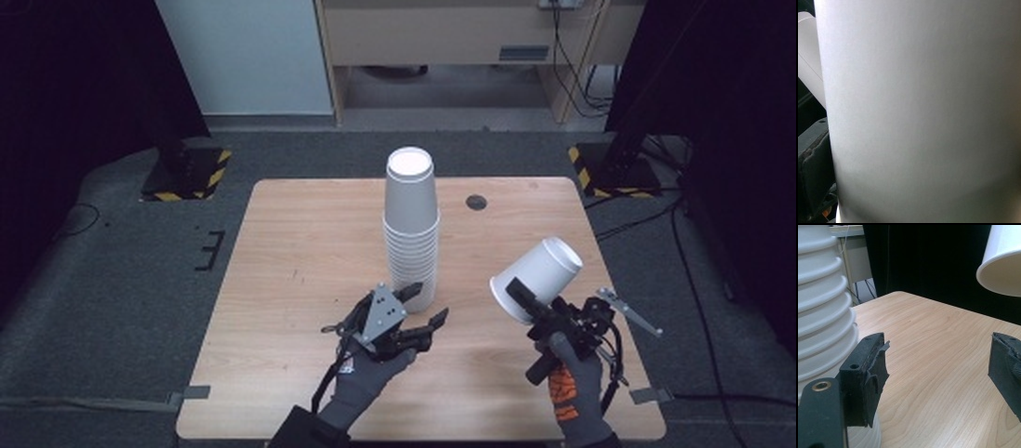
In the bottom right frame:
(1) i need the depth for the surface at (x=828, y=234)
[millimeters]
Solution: 122 millimeters
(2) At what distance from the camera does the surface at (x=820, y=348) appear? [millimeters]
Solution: 125 millimeters
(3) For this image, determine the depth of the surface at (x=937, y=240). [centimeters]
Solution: 123.2 centimeters
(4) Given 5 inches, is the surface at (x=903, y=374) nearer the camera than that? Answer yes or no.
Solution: No
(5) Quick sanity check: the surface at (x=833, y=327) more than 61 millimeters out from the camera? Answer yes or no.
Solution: Yes
